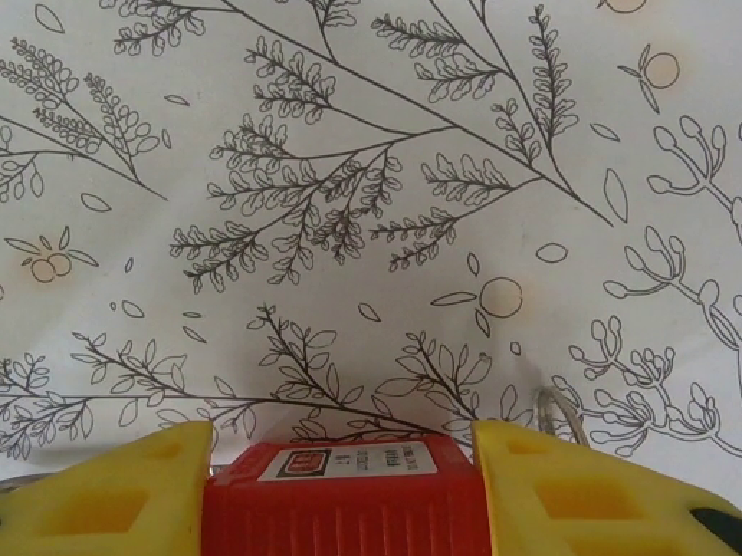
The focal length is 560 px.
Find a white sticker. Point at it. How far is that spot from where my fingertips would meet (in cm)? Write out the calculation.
Where the fingertips would meet: at (342, 448), depth ≈ 9.3 cm
White sticker: at (403, 457), depth ≈ 10.1 cm
Forward = object depth - fingertip depth = 10.1 - 9.3 = 0.8 cm
Right of the fingertips ≈ 1.1 cm
Down from the fingertips ≈ 0.5 cm
Distance = √(forward² + right² + down²) = √(0.8² + 1.1² + 0.5²) = 1.4 cm
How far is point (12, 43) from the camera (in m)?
0.110
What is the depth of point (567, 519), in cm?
6.1
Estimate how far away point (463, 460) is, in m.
0.096
